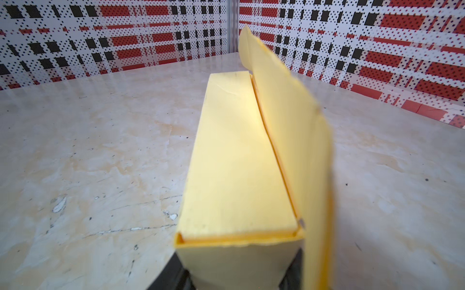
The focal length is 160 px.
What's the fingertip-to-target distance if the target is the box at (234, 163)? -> approx. 4.6 cm
